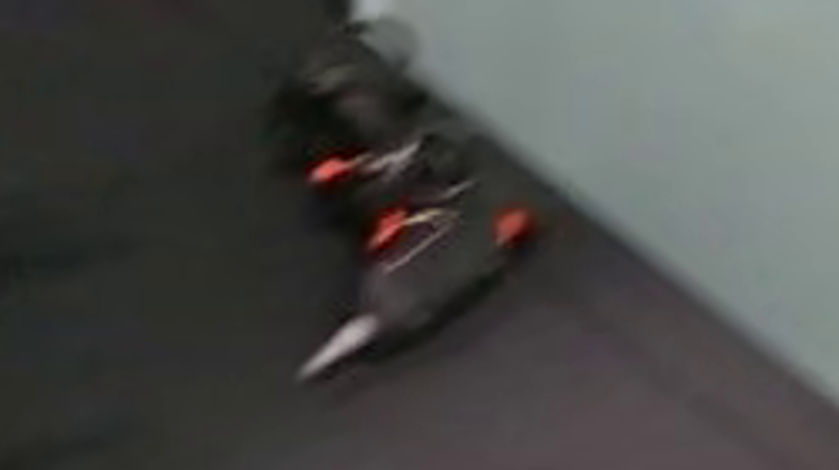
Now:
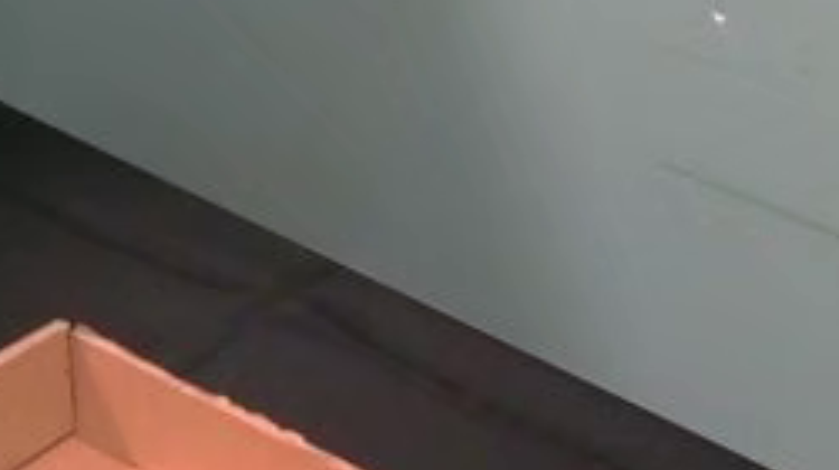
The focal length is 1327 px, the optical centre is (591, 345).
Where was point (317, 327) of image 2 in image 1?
out of view
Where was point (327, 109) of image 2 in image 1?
out of view
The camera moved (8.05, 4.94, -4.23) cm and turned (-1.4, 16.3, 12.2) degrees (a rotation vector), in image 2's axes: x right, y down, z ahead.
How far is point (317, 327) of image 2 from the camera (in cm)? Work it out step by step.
Match in image 1: out of view, so can't triangulate
Estimated depth ~ 46.3 cm
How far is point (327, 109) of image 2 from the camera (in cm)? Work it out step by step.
Match in image 1: out of view, so can't triangulate
Estimated depth ~ 83.1 cm
